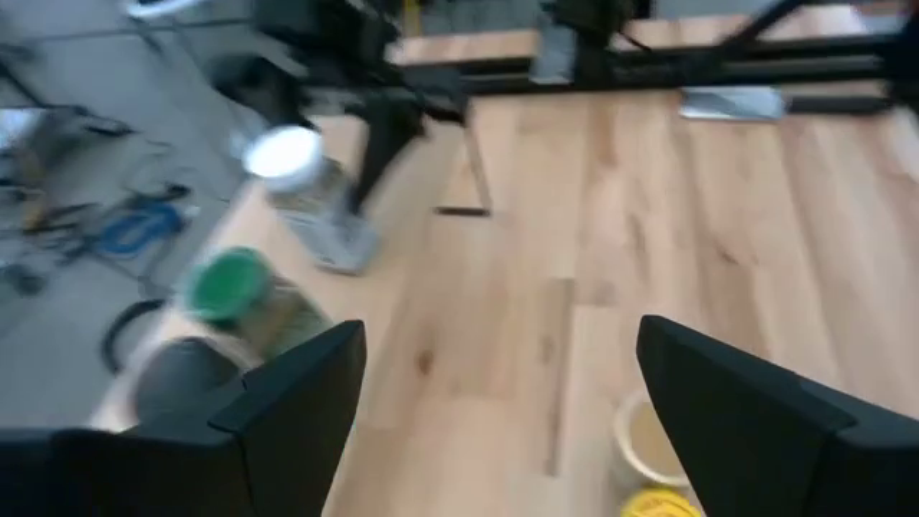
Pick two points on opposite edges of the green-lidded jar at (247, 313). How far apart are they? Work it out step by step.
Physical size ≈ 3.8 cm
Opposite edges: (229, 334), (281, 277)
Size in pixels = √((281 - 229)² + (334 - 277)²) = 77 px
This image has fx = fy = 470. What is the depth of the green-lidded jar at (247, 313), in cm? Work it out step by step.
Distance from the camera = focal length · physical size / size in pixels = 470 · 3.8 / 77 = 23.2 cm
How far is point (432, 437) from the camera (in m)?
0.42
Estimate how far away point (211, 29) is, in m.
2.99
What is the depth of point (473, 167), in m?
0.63
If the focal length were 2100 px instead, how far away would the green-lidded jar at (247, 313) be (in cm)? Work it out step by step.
Distance from the camera = focal length · physical size / size in pixels = 2100 · 3.8 / 77 = 103.6 cm
